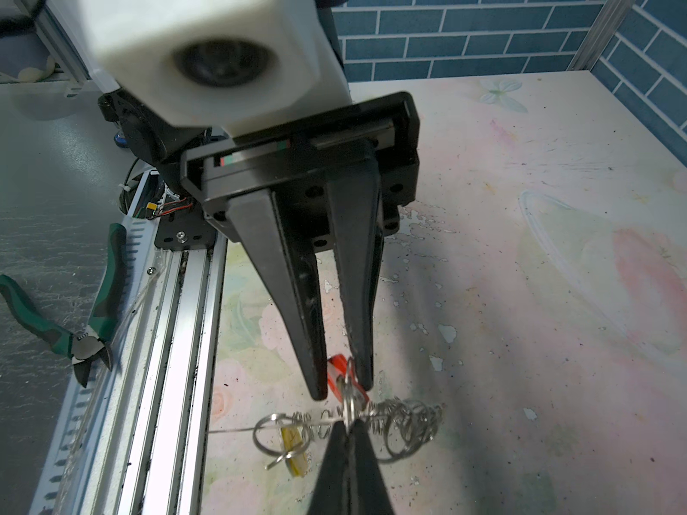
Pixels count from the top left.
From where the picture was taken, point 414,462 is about 25.2 cm away.
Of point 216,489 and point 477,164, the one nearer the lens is point 216,489.
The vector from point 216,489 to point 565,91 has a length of 80.2 cm.
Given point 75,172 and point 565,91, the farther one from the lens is point 565,91.
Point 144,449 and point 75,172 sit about 39.2 cm from each other.
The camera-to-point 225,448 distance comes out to 26.0 cm.
